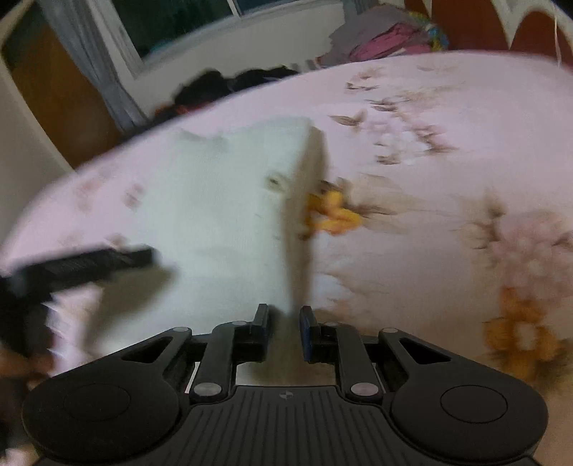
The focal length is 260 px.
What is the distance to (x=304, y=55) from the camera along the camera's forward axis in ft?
4.900

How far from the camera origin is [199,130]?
0.418 m

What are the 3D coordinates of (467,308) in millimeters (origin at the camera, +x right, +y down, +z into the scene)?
(114, 37, 135)

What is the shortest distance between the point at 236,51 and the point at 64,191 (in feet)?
5.043

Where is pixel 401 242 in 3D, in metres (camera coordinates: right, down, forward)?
(0.085, -0.004, 0.180)

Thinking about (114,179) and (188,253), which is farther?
(114,179)

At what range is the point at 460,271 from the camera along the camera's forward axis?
0.495 ft

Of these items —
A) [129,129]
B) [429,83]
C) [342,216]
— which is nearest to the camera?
[342,216]

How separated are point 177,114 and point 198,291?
1240mm

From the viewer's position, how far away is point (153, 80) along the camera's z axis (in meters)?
1.538

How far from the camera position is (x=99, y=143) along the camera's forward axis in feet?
6.026

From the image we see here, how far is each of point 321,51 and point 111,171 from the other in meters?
1.681

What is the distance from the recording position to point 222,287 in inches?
6.45

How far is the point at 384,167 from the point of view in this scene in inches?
9.28

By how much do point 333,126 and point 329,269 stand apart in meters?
0.208

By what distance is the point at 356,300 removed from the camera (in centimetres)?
16.6

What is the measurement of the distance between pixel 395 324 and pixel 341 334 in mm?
77

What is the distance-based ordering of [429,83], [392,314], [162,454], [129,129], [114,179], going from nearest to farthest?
[162,454] < [392,314] < [429,83] < [114,179] < [129,129]

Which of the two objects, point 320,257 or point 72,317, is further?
point 72,317

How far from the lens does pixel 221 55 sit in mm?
1479

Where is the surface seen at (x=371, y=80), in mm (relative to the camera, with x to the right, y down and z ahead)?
(142, -274, 357)

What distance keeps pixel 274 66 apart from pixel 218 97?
2.467 feet

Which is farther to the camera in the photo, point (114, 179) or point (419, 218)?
point (114, 179)
